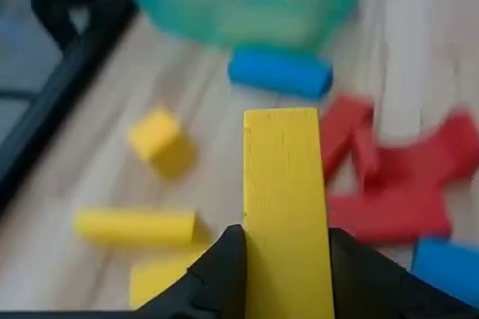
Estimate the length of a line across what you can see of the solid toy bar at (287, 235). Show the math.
True size ≈ 2.3 cm
Opposite edges: (246, 237), (328, 234)
Apparent size = √((328 − 246)² + (237 − 234)²) = 82 px
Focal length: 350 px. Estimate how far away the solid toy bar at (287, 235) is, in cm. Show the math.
Depth = focal length × true size / apparent size = 350 × 2.3 / 82 = 9.8 cm
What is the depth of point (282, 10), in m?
0.243
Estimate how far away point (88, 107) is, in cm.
28.9
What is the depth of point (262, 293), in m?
0.094
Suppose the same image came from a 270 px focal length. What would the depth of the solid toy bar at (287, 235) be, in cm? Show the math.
Depth = focal length × true size / apparent size = 270 × 2.3 / 82 = 7.6 cm
